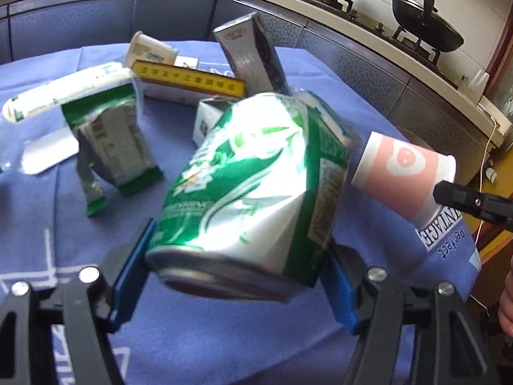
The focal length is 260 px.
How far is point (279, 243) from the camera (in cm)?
7.2
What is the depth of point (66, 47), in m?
0.538
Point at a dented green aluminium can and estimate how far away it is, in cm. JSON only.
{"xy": [243, 228], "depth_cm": 7.3}
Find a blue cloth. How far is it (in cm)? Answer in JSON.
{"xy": [208, 370], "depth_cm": 12.2}
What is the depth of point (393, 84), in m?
0.641
